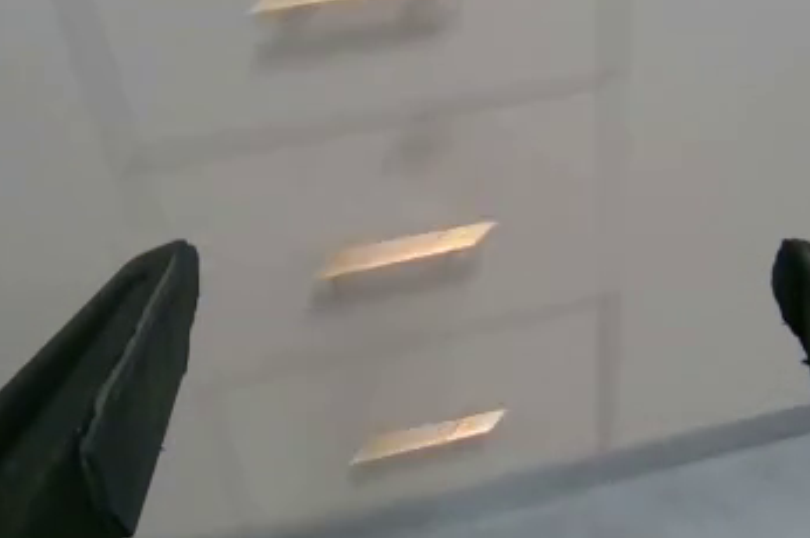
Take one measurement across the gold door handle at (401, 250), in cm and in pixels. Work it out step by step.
True span ≈ 15.1 cm
Edge pixels: (324, 266), (487, 233)
Apparent span = √((487 − 324)² + (266 − 233)²) = 166 px
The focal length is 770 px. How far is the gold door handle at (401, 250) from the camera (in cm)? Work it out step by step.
Depth = focal length × true span / apparent span = 770 × 15.1 / 166 = 70.0 cm
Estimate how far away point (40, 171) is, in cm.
58.1
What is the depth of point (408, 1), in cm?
57.8
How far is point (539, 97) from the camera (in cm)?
64.5
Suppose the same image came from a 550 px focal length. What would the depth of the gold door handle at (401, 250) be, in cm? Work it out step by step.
Depth = focal length × true span / apparent span = 550 × 15.1 / 166 = 50.0 cm
